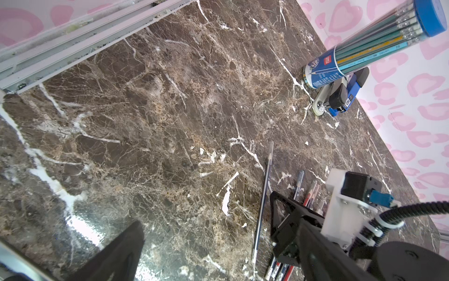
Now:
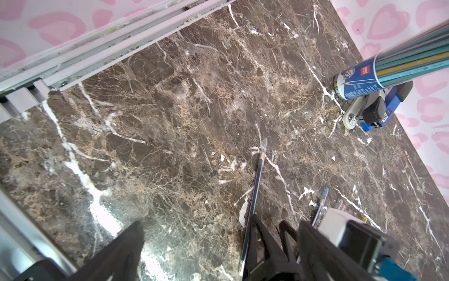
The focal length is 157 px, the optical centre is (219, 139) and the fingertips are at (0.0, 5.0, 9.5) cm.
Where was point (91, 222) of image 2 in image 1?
[66, 229]
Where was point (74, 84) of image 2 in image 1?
[33, 86]
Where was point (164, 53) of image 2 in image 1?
[134, 50]
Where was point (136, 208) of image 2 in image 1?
[115, 210]
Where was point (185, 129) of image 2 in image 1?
[162, 125]
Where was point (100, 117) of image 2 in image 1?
[67, 119]
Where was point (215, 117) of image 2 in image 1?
[192, 111]
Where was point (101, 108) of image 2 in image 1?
[67, 109]
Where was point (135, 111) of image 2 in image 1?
[106, 110]
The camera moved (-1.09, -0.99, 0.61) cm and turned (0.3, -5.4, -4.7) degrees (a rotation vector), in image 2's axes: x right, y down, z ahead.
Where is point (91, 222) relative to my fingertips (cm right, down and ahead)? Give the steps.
Match in image 1: (66, 229)
Lens distortion: small
With the camera's turn undone = (66, 229) rotated by (-0.3, 5.4, 4.7) degrees = (86, 211)
Disparity in y = 211 - 222 = -11 px
Pixels from centre = 211 - 139 = 72 px
Depth = (focal length × move down - pixels from centre × move ahead) / disparity = (157 × (-0.99) - 72 × 0.61) / (-11) = (-155.43 - 43.92) / (-11) = -199.35 / (-11) = 18.1 cm
Right of the camera ≈ -14.7 cm
Down from the camera ≈ 8.9 cm
Offset = (right, down, depth) - fingertips = (-14.7, 8.9, 18.1) - (0.0, 5.0, 9.5) = (-14.7, 3.9, 8.6) cm
Would closing now pinch that exact spot? no
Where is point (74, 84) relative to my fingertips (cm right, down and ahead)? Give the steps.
Match in image 1: (33, 86)
Lens distortion: small
With the camera's turn undone = (33, 86) rotated by (-0.3, 5.4, 4.7) degrees = (70, 79)
Disparity in y = 79 - 84 = -5 px, too small to triangulate
Depth by eye ≈ 20.1 cm
Right of the camera ≈ -18.6 cm
Down from the camera ≈ -6.6 cm
Offset = (right, down, depth) - fingertips = (-18.6, -6.6, 20.1) - (0.0, 5.0, 9.5) = (-18.6, -11.6, 10.6) cm
Would closing now pinch that exact spot? no
